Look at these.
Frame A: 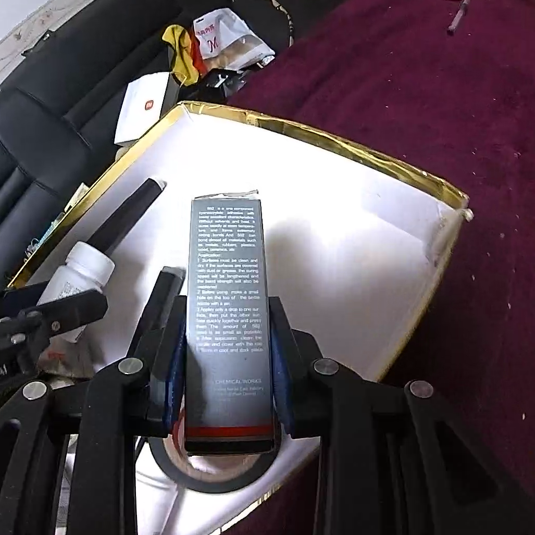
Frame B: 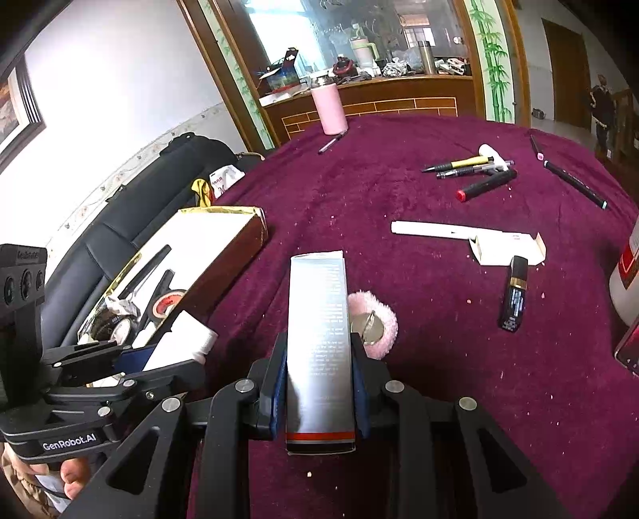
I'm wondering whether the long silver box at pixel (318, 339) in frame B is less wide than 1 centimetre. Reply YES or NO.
NO

